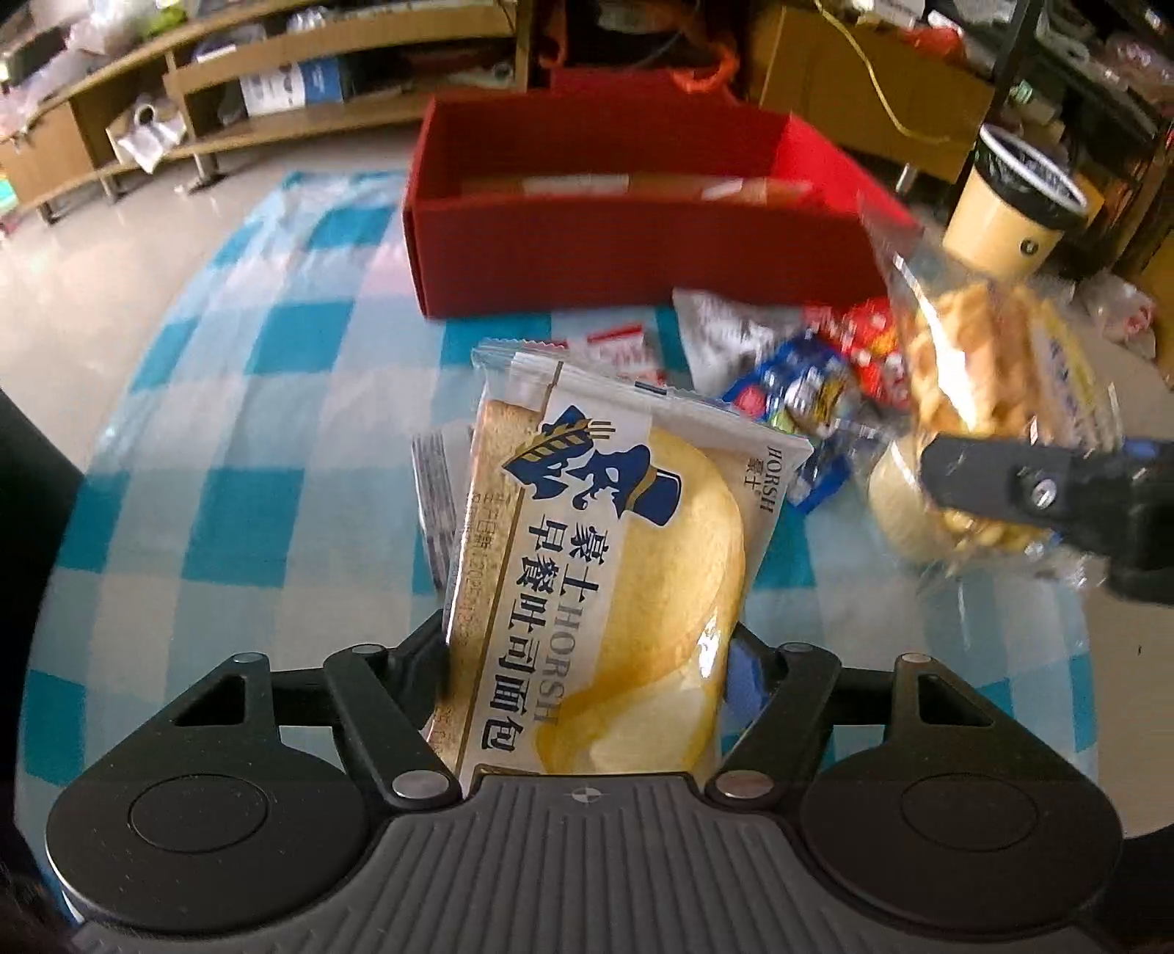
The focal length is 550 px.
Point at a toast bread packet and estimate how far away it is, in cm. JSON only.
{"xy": [621, 508], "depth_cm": 13.1}
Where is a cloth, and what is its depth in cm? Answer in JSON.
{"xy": [246, 508], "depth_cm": 20.9}
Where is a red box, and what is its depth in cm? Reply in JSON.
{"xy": [483, 253], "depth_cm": 23.5}
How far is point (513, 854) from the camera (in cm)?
4.9
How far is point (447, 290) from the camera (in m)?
0.249
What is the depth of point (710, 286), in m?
0.272
